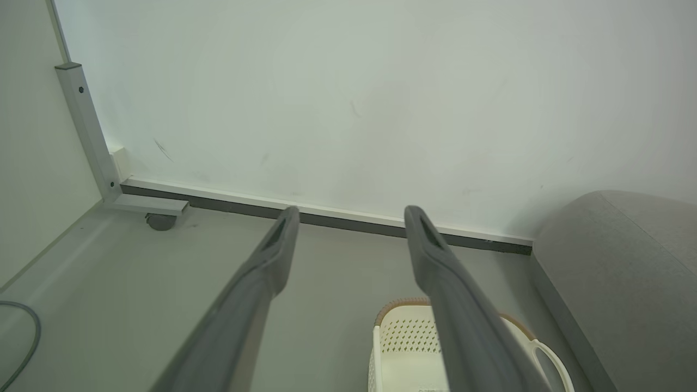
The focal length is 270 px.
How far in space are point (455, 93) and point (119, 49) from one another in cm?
73.1

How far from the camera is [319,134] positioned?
25.07 inches

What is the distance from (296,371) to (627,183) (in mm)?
988

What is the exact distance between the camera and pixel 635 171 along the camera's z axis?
69.1cm

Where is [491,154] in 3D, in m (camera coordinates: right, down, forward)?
(0.365, -0.134, 0.668)

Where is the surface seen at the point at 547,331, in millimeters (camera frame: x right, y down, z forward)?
(490, 308, 630)

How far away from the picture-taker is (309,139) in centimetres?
64.4

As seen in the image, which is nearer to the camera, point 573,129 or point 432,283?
point 432,283

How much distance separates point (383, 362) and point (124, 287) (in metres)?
0.553

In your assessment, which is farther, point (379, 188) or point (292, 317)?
point (379, 188)

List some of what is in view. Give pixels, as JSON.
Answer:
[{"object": "grey cable", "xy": [37, 331]}]

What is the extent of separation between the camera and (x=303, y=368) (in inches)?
19.18

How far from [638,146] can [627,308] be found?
471 millimetres

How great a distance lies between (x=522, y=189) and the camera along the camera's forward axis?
0.726 metres

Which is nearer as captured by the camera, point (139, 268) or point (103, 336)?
point (103, 336)

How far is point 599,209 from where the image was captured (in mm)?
566

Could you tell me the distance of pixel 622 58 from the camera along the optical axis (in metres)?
0.538

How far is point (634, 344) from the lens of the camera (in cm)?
42.7
